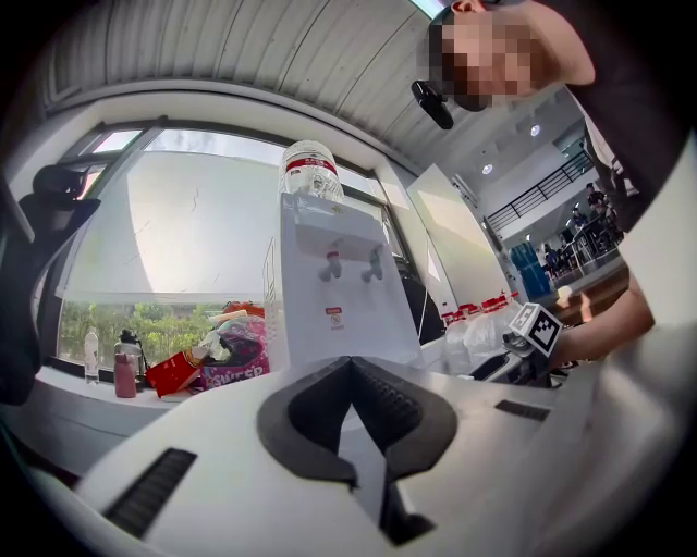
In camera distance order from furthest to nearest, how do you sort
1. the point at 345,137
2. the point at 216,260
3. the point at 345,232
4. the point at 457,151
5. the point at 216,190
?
the point at 457,151, the point at 345,137, the point at 216,190, the point at 216,260, the point at 345,232

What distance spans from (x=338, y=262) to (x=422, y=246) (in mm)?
1379

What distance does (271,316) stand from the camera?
0.34 metres

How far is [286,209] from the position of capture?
312 millimetres

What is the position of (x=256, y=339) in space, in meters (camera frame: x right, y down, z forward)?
(-0.293, 0.199, 0.465)

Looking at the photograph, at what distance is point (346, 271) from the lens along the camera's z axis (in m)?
0.38

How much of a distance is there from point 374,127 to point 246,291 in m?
2.42

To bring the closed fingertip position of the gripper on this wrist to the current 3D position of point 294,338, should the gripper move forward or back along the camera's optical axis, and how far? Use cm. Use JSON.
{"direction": "forward", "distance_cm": 11.7}

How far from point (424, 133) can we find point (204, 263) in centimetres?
295.9

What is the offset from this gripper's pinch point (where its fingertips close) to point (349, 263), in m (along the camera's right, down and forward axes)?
(-0.007, -0.086, 0.275)

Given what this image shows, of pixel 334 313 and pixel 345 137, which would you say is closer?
pixel 334 313

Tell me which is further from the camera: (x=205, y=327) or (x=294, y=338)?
(x=205, y=327)

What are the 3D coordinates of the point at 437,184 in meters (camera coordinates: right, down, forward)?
(0.815, -0.861, 1.291)

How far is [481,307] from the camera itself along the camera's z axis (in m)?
0.61

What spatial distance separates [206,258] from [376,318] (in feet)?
2.96

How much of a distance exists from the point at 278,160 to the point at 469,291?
6.593 feet

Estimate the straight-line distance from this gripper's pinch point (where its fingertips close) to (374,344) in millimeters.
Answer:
233

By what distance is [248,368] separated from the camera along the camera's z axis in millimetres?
419

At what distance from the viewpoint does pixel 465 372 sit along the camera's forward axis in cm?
65.0

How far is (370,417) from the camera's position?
2.96 inches

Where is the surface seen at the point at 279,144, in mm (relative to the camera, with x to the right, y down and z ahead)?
(-743, -1436, 1402)

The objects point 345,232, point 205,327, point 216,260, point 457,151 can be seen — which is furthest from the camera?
point 457,151

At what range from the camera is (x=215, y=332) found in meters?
0.48

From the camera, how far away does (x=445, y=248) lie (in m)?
1.26

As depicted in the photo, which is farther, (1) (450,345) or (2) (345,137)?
(2) (345,137)

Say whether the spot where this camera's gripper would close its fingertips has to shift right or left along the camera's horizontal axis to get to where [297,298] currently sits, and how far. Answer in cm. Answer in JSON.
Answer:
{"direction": "left", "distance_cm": 9.1}

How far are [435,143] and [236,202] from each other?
9.260ft
